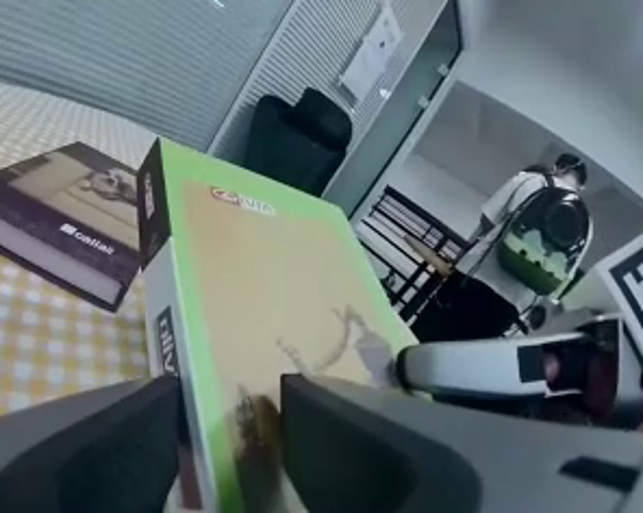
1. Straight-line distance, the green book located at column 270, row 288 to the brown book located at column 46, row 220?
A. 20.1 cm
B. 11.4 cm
A. 20.1 cm
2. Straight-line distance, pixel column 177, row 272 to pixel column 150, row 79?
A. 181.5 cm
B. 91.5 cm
B. 91.5 cm
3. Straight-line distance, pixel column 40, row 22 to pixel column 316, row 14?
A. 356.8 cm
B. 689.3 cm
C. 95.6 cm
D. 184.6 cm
C. 95.6 cm
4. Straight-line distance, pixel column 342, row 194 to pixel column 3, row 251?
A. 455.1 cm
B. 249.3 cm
B. 249.3 cm
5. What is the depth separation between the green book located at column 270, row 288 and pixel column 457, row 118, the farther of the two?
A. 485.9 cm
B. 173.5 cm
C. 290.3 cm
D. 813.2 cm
C. 290.3 cm
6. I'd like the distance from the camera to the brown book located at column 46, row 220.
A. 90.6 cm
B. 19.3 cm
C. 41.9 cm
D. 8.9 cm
B. 19.3 cm
